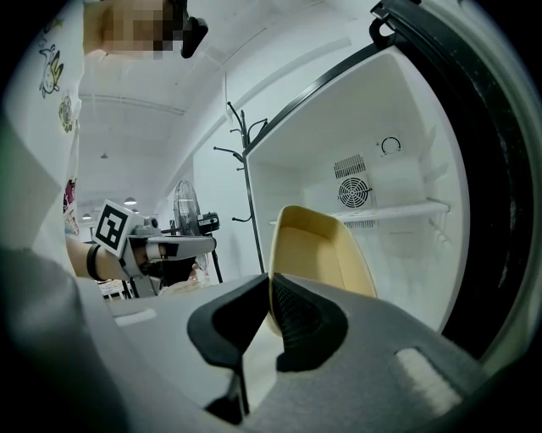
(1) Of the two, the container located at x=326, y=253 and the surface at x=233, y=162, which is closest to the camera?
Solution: the container located at x=326, y=253
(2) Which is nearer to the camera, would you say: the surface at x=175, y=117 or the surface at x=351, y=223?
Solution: the surface at x=351, y=223
